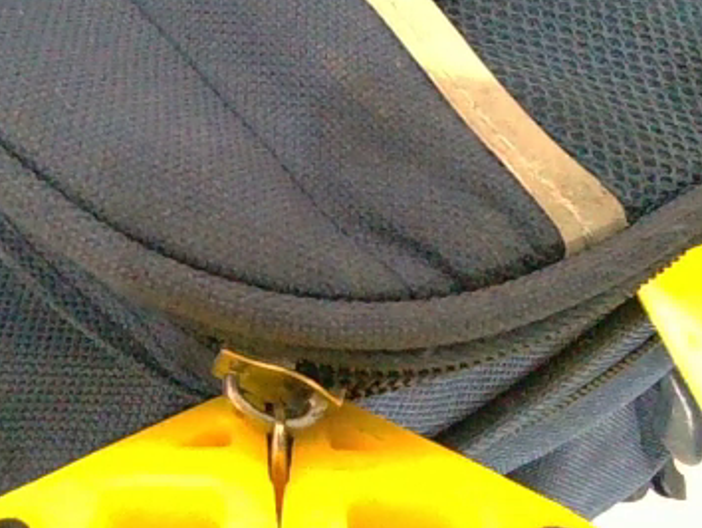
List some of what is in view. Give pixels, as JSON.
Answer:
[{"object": "student bag", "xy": [137, 26]}]

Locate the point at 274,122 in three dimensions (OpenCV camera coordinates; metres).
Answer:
(-0.010, -0.018, 0.097)

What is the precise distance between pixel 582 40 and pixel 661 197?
0.024 m

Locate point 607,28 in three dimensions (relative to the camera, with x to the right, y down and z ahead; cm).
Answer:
(3.6, -3.3, 10.9)

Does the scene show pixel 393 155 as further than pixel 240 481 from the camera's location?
Yes

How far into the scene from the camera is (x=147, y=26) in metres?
0.097

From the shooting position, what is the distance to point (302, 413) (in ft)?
0.282

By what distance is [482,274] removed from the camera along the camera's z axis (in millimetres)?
93

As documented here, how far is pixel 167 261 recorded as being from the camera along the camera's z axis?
0.085 metres

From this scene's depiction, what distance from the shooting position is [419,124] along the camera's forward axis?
9.7cm

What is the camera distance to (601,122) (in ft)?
0.342

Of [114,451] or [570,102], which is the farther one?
[570,102]

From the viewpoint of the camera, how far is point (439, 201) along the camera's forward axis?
0.095 m

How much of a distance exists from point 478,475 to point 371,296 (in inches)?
0.91

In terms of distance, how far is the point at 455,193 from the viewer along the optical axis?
0.314ft

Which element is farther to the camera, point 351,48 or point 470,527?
point 351,48
